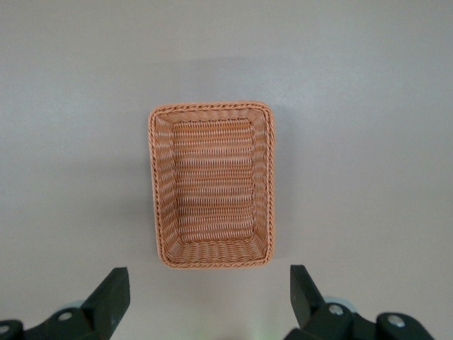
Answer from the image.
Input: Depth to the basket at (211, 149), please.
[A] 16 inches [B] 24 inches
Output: [B] 24 inches
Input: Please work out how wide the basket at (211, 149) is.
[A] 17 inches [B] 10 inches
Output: [B] 10 inches
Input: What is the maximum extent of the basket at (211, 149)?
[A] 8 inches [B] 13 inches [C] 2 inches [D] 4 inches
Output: [B] 13 inches
